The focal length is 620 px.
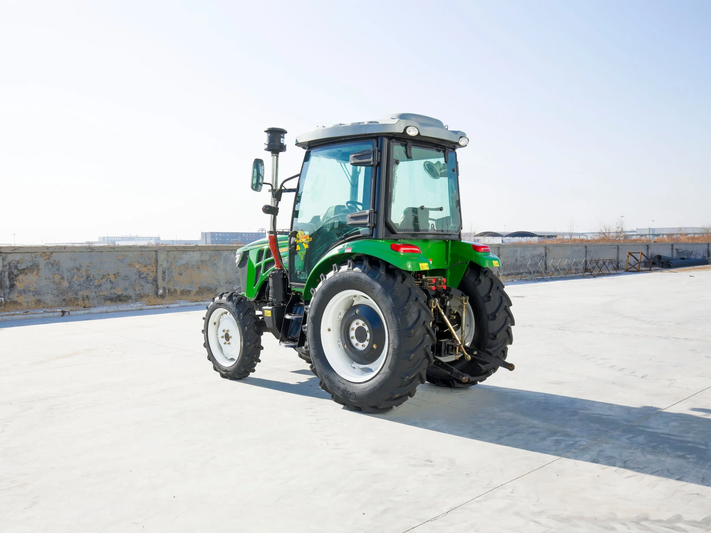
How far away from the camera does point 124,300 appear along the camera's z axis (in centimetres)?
1537

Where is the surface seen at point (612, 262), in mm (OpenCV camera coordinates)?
(14130, -230, 34010)

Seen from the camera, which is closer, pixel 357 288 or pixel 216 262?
pixel 357 288

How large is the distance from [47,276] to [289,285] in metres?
9.73

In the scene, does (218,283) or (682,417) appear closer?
(682,417)

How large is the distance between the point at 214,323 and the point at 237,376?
72 centimetres

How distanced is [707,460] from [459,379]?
2.27 meters

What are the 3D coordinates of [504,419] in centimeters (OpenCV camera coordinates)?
(131, 134, 542)

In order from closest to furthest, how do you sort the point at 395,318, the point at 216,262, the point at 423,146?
the point at 395,318, the point at 423,146, the point at 216,262

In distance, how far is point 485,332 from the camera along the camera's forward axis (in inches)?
247

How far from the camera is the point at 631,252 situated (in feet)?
119

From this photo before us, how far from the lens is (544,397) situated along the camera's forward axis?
6197 mm

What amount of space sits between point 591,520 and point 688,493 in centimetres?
82

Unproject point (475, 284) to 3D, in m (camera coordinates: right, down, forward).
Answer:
(1.23, 0.18, 6.33)

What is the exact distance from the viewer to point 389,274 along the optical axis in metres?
5.50

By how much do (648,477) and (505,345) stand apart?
2.39 metres

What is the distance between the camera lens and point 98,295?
1494cm

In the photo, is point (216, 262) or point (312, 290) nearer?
point (312, 290)

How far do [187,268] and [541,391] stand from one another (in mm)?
12128

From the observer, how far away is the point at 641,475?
410cm

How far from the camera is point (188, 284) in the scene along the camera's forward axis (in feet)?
54.7

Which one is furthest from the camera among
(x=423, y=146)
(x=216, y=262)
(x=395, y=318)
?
(x=216, y=262)

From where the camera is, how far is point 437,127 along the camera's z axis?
6.02 meters
